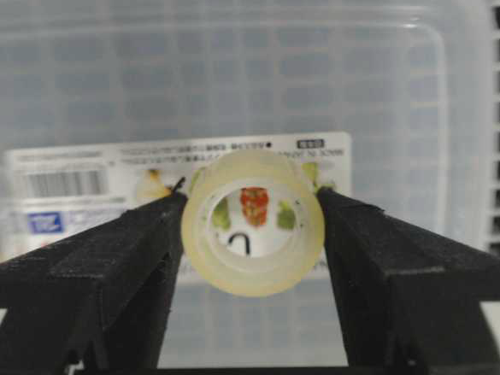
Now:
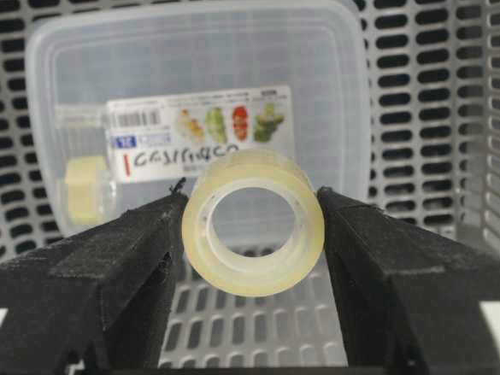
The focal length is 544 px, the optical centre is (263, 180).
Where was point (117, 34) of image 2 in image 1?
[26, 25]
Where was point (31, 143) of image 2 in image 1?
out of view
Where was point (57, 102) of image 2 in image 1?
out of view
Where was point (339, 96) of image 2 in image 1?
[441, 153]
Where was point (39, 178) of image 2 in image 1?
out of view
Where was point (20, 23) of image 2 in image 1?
out of view
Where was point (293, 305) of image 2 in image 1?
out of view
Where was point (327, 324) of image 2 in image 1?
out of view
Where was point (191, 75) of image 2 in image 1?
[166, 106]
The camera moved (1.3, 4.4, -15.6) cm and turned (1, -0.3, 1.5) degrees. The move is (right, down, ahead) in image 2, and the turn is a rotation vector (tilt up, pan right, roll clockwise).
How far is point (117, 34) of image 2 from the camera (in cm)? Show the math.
Match in image 1: (26, 25)
Lens distortion: small
Without the rotation = (26, 25) rotated by (-1, 0.3, -1.5) degrees = (27, 42)
Parallax in x = 27 - 117 = -90 px
Pixels from centre = 27 - 263 = -236 px
Depth = (focal length · move right - pixels from centre · move ahead) / parallax = (544 · 1.3 - (-236) · (-15.6)) / (-90) = (707.2 - 3681.6) / (-90) = -2974.4 / (-90) = 33.0 cm
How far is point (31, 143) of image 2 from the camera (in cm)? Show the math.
Match in image 1: out of view, so can't triangulate
Depth by eye ≈ 43.3 cm
